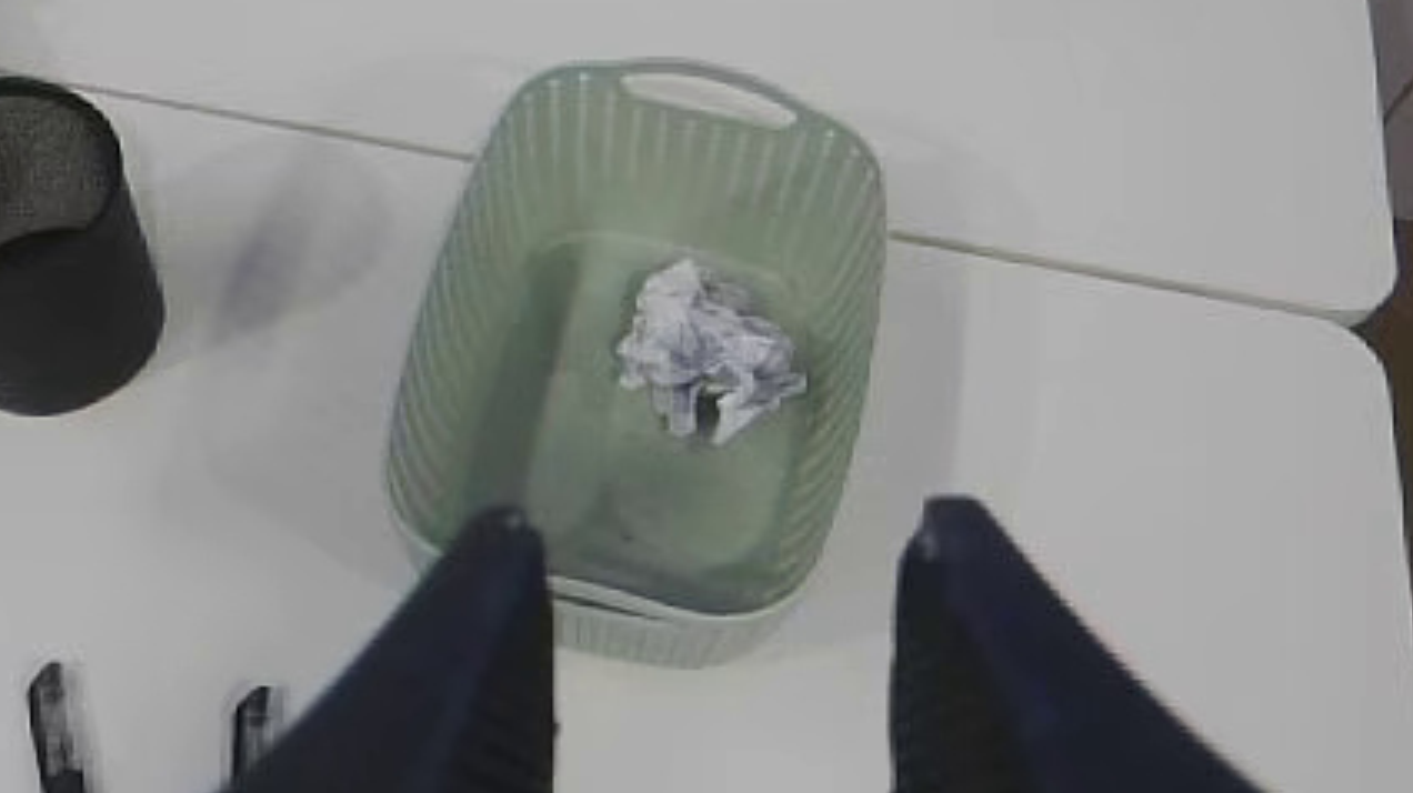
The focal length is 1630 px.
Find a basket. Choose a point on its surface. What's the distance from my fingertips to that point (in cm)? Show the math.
Where the fingertips would meet: at (717, 549), depth ~ 12.1 cm
Basket: at (454, 371), depth ~ 59.3 cm
Ahead = object depth - fingertip depth = 59.3 - 12.1 = 47.2 cm
Right of the fingertips ~ -10.0 cm
Down from the fingertips ~ 3.4 cm
Total distance = sqrt(ahead**2 + right**2 + down**2) = sqrt(47.2**2 + (-10.0)**2 + 3.4**2) = 48.4 cm
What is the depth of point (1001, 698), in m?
0.088
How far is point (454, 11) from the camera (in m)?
0.750
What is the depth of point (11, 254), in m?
0.646
